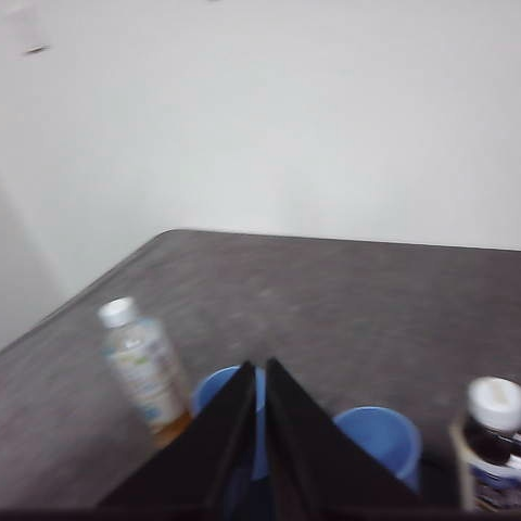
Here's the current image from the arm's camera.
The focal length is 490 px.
How much more must the gripper move forward for its fingers to be level with the bottle at x=504, y=445 (millimeters)?
Roughly 143 millimetres

How far is the cup at x=378, y=429 in front of your fingers, counting only the gripper's forward direction (millimeters)?
Roughly 266 millimetres

Figure out whether the bottle at x=504, y=445 lies left or right of the hand.
Right

left or right for the cup at x=378, y=429
Right

